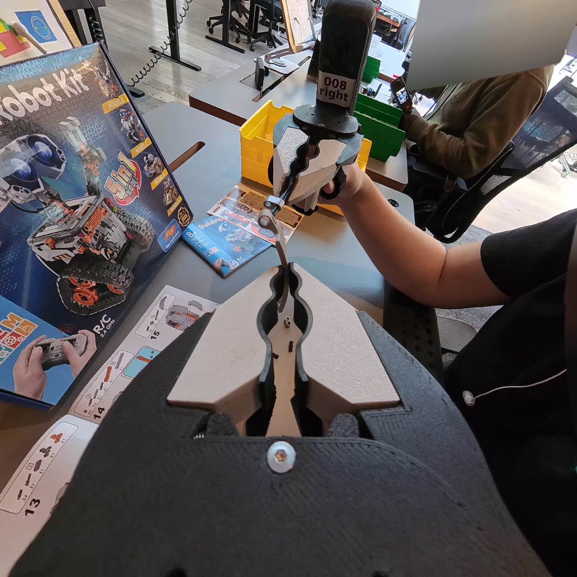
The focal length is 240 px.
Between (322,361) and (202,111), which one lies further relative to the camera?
(202,111)

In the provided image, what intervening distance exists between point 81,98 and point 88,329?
0.237m

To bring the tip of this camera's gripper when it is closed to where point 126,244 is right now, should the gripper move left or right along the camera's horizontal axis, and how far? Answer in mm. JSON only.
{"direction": "left", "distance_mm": 201}

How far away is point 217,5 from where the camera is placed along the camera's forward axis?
13.845 ft

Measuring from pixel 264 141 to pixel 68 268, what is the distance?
40.6 centimetres

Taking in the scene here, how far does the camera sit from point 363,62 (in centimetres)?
22.8

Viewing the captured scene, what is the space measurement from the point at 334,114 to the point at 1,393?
40.8 cm

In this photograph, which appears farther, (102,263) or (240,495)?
(102,263)

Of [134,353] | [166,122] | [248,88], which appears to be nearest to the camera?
[134,353]

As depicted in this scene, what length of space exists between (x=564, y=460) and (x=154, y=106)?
2.759 m

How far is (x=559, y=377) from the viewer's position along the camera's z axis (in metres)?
0.251

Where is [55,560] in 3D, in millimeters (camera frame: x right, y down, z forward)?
(-37, 44, 39)

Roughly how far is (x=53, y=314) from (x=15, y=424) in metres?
0.120

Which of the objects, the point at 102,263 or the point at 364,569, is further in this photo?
the point at 102,263

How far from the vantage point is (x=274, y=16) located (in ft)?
11.103

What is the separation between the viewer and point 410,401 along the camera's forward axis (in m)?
0.064

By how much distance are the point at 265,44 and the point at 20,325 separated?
17.620 feet

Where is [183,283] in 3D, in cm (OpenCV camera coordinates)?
(-16.4, -0.8, 37.7)

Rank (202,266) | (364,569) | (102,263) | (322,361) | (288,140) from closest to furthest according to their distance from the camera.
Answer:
(364,569)
(322,361)
(288,140)
(102,263)
(202,266)

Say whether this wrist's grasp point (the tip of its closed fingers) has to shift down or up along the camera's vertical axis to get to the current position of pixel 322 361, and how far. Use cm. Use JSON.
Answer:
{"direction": "down", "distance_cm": 3.7}

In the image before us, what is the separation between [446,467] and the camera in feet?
0.170

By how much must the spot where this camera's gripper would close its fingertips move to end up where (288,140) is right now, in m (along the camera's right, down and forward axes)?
(0.001, -0.130, 0.083)

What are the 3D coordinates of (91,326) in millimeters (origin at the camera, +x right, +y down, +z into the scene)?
(-218, 42, 268)

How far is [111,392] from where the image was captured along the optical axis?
0.884 feet

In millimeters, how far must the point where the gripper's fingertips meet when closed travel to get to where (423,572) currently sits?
131

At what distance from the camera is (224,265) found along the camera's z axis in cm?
40.9

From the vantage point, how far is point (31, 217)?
0.212 meters
